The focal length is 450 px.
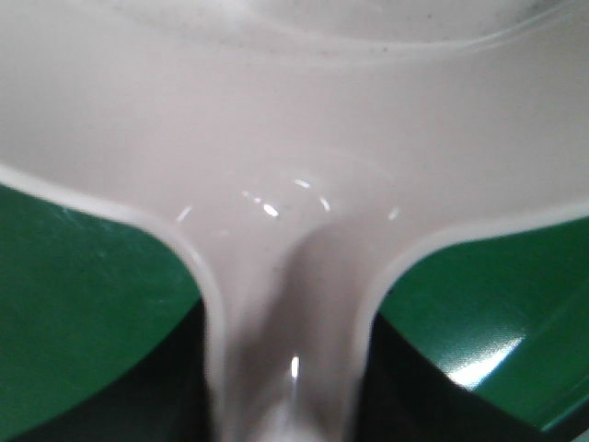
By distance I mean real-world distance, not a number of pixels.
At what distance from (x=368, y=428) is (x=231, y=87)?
88mm

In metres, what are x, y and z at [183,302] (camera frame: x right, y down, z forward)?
(-0.037, 0.039, 0.176)

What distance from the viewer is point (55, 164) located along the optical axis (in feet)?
0.377

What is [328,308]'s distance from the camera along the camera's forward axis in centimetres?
10.3

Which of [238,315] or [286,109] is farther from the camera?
[286,109]

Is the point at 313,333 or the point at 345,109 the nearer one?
the point at 313,333

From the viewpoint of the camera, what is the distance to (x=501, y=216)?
0.137 m

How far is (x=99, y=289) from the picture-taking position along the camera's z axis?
0.171 meters

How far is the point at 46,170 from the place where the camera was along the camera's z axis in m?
0.122

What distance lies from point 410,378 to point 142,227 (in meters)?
0.105

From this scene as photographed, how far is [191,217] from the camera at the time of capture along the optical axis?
0.119 metres

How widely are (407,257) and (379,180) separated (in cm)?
4.4

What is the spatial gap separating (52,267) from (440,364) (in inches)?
6.16

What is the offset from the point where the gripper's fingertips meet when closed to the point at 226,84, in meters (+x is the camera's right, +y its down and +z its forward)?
(-0.015, -0.061, 0.002)

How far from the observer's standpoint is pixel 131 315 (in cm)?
17.7

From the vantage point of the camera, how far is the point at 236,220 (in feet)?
0.367

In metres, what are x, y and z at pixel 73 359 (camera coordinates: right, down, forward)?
(-0.084, 0.065, 0.188)

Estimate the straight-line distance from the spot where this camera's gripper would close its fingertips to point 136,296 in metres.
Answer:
0.076

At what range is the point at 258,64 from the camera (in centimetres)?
12.7

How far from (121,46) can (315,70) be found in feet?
0.172

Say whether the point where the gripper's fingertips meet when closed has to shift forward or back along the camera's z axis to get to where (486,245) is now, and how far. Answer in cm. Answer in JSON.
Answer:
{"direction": "forward", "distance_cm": 4.3}

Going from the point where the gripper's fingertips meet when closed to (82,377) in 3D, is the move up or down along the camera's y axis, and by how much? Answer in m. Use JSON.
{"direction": "down", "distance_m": 0.044}

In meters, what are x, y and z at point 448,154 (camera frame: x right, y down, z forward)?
(0.042, -0.011, 0.113)

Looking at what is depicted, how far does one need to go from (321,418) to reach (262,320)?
0.023 metres

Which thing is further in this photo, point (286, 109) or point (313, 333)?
point (286, 109)
